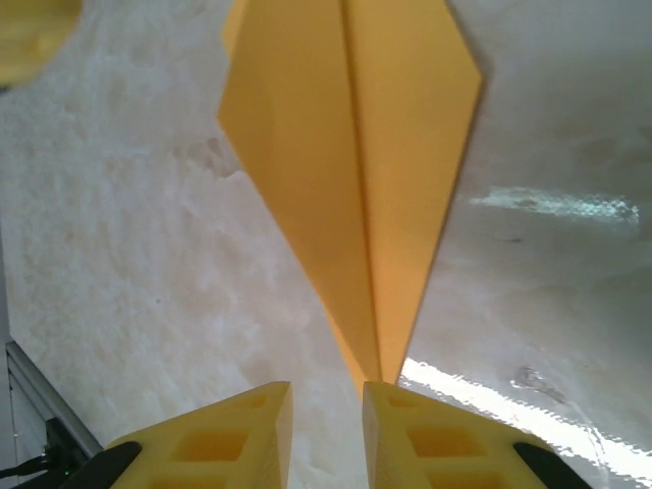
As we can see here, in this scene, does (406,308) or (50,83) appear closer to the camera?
(406,308)

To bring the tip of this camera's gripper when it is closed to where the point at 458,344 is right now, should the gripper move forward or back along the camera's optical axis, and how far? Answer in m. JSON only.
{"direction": "forward", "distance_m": 0.040}

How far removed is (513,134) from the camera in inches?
4.53

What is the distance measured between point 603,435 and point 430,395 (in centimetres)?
5.1

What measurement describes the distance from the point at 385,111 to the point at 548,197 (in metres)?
0.06

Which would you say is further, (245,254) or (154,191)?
(154,191)

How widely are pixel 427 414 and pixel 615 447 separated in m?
0.07

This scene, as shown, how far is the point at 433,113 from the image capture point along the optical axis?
0.425 feet

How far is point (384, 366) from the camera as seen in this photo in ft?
0.50

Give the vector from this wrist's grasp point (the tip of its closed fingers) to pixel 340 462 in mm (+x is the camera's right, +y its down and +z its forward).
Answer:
(6, 58, 81)

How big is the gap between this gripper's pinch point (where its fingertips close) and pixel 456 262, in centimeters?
6.4

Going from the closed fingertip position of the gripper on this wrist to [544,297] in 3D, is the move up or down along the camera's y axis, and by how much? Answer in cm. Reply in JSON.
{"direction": "up", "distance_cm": 2.1}

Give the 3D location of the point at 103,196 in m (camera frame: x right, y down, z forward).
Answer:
(-0.170, -0.040, 0.303)

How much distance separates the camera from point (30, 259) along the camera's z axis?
45.4 cm

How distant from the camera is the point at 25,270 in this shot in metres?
0.47

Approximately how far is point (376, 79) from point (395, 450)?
122mm

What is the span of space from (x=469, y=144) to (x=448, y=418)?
85 millimetres

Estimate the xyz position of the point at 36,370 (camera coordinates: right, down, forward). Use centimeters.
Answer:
(-36.7, 15.4, 50.2)

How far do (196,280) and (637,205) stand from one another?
0.20 metres

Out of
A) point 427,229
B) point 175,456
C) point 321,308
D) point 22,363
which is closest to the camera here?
point 175,456

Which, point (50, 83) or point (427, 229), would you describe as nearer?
point (427, 229)

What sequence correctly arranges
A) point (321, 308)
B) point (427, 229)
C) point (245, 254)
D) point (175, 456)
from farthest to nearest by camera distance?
point (245, 254), point (321, 308), point (427, 229), point (175, 456)

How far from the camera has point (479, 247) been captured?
0.12 m

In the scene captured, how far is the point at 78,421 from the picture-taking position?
0.41 metres

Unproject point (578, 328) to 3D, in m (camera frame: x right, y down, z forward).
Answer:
(0.070, 0.022, 0.110)

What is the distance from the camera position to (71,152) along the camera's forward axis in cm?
33.5

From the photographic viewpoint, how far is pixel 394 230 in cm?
14.4
